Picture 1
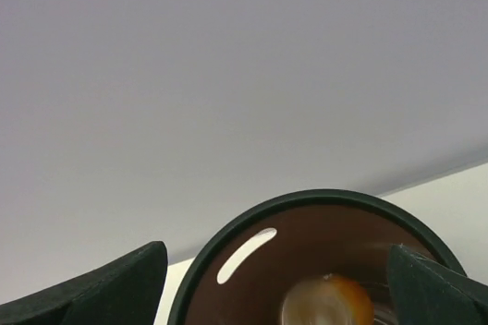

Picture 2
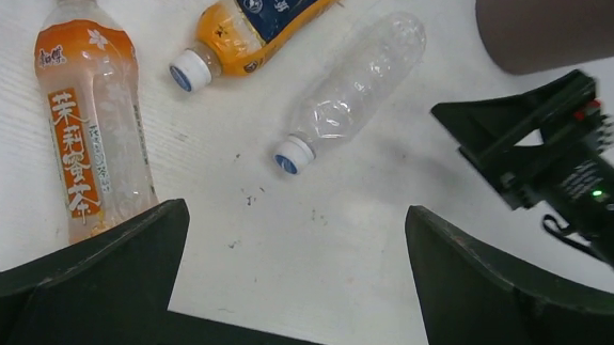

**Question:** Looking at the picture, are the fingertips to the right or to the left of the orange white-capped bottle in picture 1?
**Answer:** left

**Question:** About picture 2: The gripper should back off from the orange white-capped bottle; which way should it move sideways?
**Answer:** right

